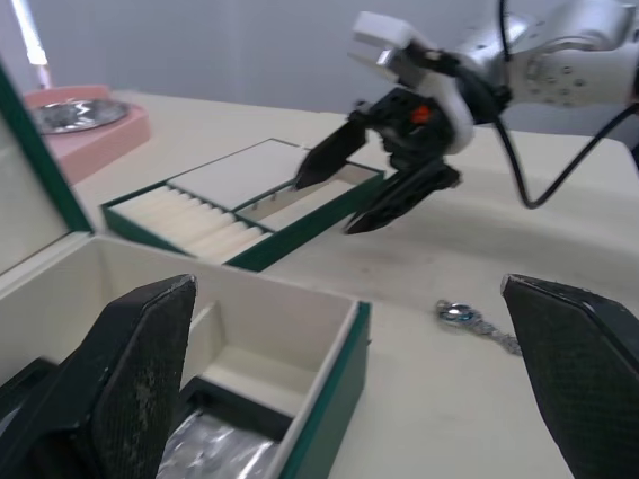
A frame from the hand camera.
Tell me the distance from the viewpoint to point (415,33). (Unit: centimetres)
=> 27.2 centimetres
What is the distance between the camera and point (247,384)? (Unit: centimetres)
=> 23.3 centimetres
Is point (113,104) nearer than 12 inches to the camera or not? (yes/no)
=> No
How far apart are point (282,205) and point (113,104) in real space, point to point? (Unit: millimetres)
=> 347 millimetres
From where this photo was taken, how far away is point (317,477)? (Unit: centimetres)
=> 16.8 centimetres
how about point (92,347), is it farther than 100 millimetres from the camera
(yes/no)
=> No
